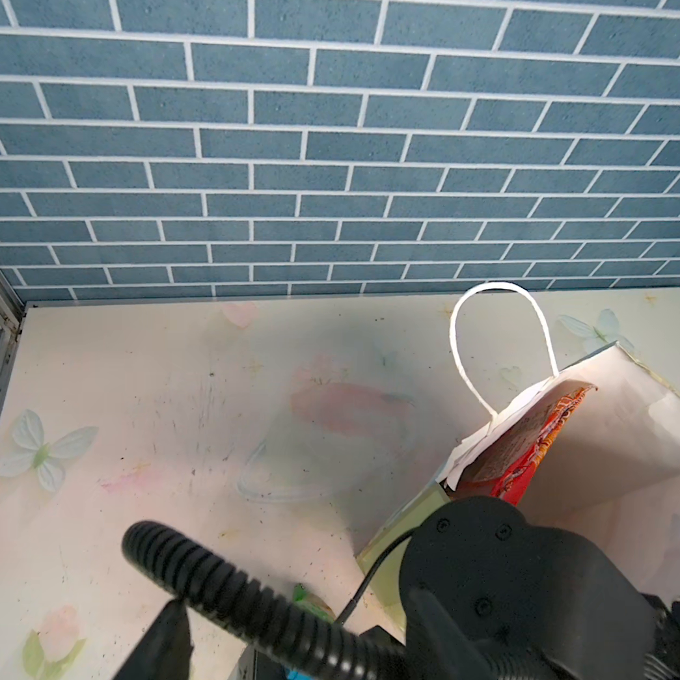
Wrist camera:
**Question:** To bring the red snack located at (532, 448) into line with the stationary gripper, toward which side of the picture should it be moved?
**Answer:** left

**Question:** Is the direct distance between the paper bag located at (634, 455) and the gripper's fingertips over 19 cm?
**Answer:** yes

